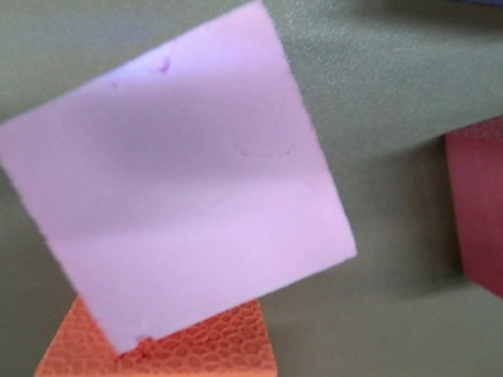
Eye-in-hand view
From the look of it, the pale pink block near x=173, y=183 is 3.5 inches from the camera.
To fit around the pale pink block near x=173, y=183, the fingers should spread 2.4 inches.
